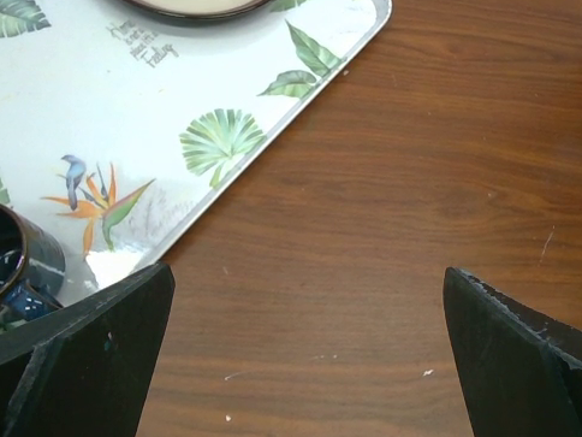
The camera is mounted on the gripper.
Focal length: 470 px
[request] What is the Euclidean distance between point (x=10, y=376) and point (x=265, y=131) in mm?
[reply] Just about 338 mm.
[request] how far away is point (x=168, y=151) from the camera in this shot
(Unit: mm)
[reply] 383 mm, roughly.
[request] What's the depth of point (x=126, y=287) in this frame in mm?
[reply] That's 124 mm.
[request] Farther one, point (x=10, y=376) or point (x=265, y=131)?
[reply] Point (x=265, y=131), by depth.
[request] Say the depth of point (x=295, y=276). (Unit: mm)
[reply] Approximately 369 mm.
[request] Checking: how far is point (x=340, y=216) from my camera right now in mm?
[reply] I'd estimate 389 mm.
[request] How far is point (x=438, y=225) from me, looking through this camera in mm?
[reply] Roughly 397 mm from the viewpoint.
